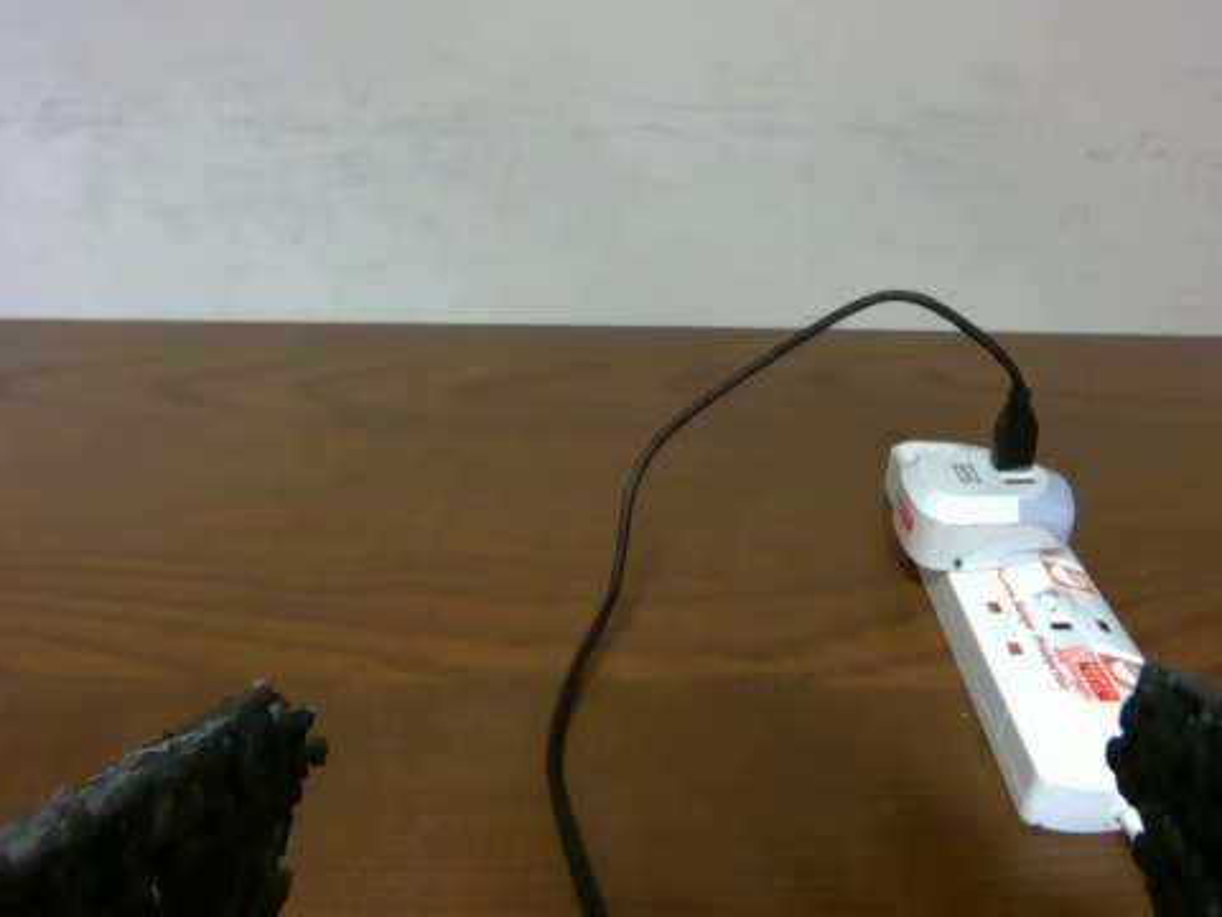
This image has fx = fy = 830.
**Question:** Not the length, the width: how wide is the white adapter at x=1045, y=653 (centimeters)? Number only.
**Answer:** 6.3

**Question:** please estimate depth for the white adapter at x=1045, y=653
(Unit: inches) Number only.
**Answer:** 11.6

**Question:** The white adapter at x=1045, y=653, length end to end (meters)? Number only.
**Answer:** 0.152

